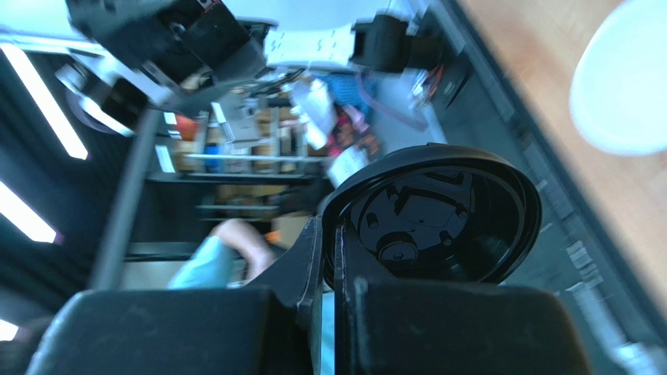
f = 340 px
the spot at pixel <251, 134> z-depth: 1.185 m.
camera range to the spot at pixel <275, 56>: 0.602 m.
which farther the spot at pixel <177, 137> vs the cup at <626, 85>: The spot at pixel <177, 137>.
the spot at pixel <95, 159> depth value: 3.304 m.
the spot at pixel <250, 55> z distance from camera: 0.279 m.
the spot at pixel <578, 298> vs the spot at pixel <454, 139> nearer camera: The spot at pixel <578, 298>.
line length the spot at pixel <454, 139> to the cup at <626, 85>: 0.284 m.
